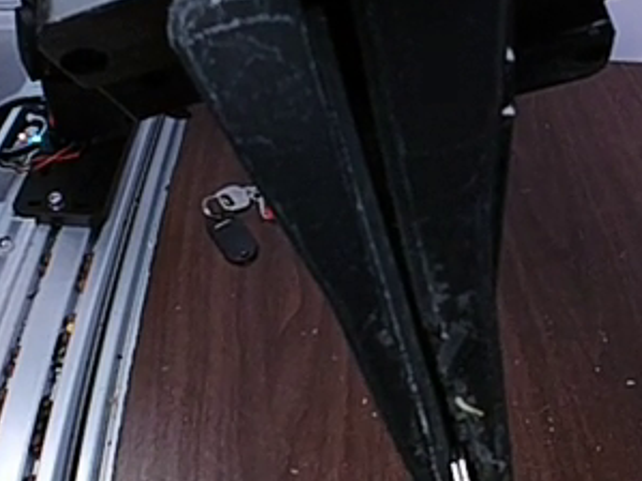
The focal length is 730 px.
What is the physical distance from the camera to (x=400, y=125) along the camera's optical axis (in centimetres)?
9.1

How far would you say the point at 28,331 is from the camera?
1.381ft

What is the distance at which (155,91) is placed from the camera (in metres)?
0.13

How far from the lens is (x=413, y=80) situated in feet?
0.29

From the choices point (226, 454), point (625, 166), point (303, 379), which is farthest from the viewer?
point (625, 166)

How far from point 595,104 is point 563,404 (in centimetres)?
31.8

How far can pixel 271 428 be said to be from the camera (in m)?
0.38

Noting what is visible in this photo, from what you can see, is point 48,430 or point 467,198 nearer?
point 467,198

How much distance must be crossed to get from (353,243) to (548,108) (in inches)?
21.28

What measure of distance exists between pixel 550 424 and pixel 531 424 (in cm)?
1.1

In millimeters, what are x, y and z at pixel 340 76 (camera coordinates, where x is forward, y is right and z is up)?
(94, 2, 21)

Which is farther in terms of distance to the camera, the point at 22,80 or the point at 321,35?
the point at 22,80

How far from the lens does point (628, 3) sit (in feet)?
2.23

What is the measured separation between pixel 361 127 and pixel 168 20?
0.102 ft

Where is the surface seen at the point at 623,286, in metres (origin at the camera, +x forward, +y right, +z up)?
(0.448, 0.196, -0.034)

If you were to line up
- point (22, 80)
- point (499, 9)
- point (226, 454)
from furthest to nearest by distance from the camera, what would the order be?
1. point (22, 80)
2. point (226, 454)
3. point (499, 9)

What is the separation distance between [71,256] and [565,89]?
43.3 centimetres

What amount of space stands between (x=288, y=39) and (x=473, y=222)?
34 millimetres

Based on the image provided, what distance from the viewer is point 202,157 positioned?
539 mm

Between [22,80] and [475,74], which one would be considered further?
[22,80]

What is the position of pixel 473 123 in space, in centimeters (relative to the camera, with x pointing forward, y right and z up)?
(8.9, 1.9, 1.5)

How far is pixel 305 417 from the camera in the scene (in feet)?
1.27

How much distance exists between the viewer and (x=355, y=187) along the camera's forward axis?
0.308 feet
